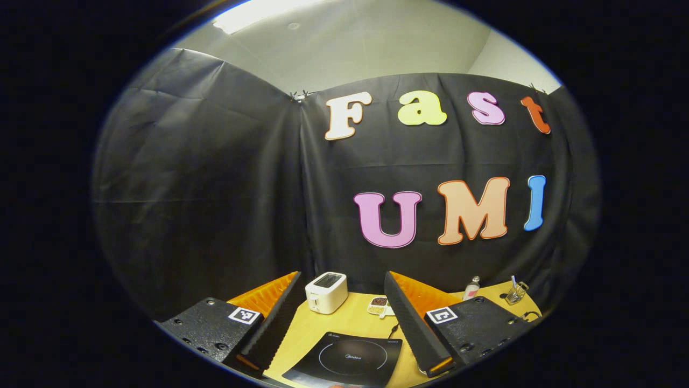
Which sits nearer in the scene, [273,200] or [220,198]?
[220,198]

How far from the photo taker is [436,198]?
25.00 inches

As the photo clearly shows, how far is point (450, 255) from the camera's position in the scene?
0.620 m

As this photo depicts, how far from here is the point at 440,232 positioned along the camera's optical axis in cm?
63.5

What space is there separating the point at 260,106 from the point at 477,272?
1.337 metres

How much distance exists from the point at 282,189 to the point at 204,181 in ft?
1.268

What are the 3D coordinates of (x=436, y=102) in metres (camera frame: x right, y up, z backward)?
(0.421, 0.487, -0.594)

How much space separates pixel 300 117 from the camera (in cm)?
91.4

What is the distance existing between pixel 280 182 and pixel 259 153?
18.6cm

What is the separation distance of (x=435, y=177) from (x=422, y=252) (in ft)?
1.236

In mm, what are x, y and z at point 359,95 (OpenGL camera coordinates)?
(81, 609, -768)

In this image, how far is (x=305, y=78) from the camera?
1.510 meters

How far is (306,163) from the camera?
902 mm

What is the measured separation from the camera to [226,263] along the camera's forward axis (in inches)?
17.51

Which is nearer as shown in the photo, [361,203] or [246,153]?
[246,153]

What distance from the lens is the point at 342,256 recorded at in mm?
865

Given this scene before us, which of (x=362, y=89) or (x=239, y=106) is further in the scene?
(x=362, y=89)
